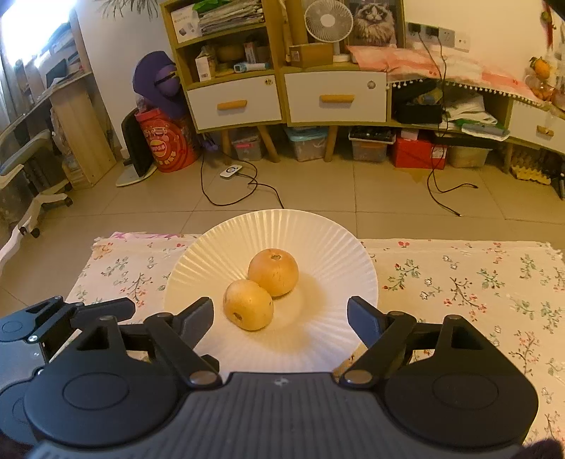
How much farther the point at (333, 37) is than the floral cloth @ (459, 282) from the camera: 19.8 inches.
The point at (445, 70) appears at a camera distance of 25.6 inches.
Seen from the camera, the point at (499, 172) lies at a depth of 34.6 inches.
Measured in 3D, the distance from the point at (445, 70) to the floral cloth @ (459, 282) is 33.6 inches.
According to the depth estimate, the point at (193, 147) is 48.1 inches from the camera.
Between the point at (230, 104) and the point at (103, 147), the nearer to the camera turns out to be the point at (230, 104).
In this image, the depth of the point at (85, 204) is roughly 48.2 inches.
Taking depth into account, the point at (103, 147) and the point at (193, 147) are 31.3 inches apart.
